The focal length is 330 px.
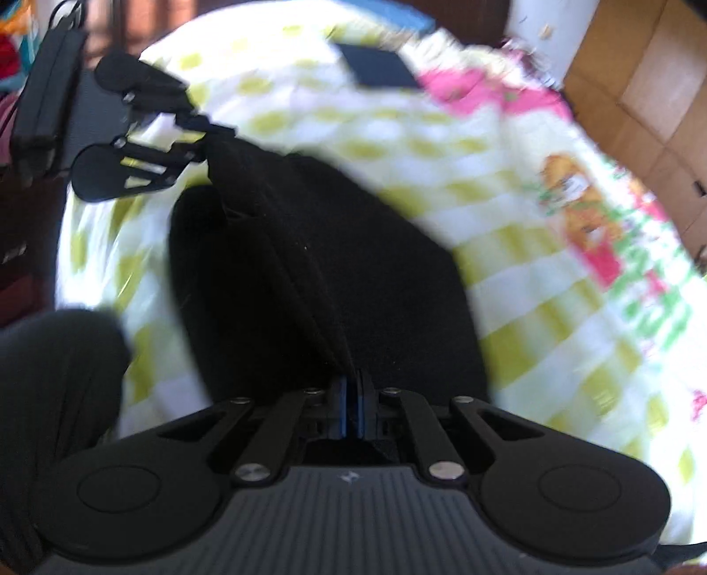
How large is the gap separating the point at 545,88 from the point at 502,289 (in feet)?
3.779

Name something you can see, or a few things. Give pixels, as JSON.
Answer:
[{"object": "pants", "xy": [332, 266]}]

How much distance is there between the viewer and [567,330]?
0.326 m

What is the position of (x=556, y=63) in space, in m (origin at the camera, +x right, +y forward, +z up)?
(1.293, 1.340, 1.450)

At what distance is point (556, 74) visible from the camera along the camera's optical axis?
1.426m

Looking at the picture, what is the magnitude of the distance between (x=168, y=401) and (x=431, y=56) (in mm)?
924

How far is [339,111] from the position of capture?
0.470 metres

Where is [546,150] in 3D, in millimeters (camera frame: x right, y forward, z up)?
(457, 603, 336)

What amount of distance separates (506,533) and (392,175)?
407mm

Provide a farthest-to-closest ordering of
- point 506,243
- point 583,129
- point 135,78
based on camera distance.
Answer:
point 583,129 > point 506,243 > point 135,78

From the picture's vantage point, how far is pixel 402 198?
373 mm

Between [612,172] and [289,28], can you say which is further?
[612,172]

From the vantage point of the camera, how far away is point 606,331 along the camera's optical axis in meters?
0.339

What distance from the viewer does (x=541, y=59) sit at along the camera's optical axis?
1037 mm

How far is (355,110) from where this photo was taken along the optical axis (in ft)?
1.594

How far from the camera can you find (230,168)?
0.582 ft

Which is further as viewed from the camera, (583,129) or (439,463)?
(583,129)

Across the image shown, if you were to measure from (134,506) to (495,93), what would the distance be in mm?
964
